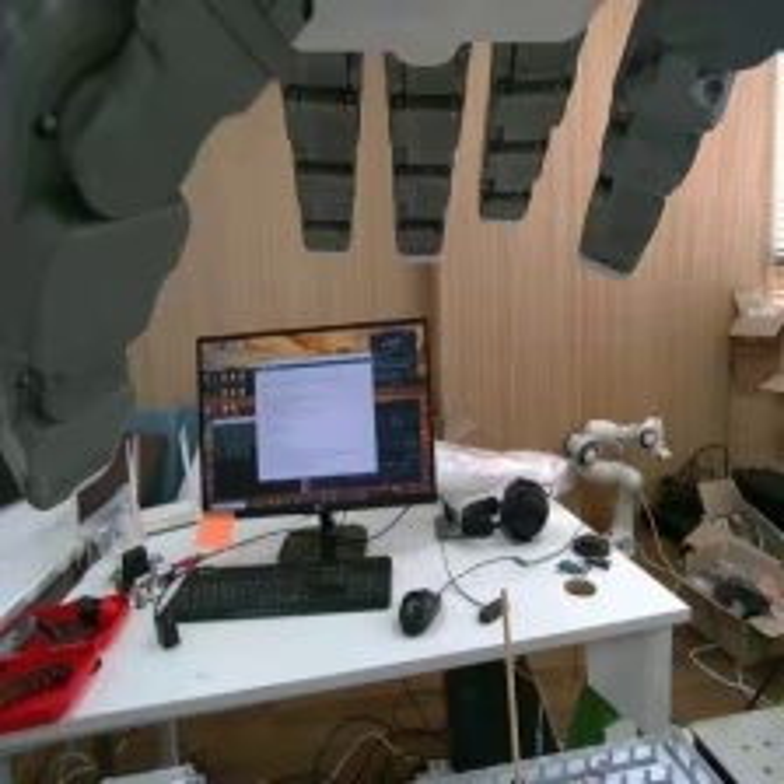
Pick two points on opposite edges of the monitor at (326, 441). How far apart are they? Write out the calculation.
Actual size ~ 52.9 cm
Edge pixels: (200, 451), (431, 434)
Size in pixels = sqrt((431 - 200)**2 + (451 - 434)**2) = 232 px
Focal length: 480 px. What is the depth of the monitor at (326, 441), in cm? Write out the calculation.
Depth = focal length * actual size / size in pixels = 480 * 52.9 / 232 = 109.4 cm
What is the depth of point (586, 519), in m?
2.93
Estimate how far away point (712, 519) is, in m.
2.39
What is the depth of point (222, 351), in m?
1.10
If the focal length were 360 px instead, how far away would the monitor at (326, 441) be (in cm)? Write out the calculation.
Depth = focal length * actual size / size in pixels = 360 * 52.9 / 232 = 82.1 cm
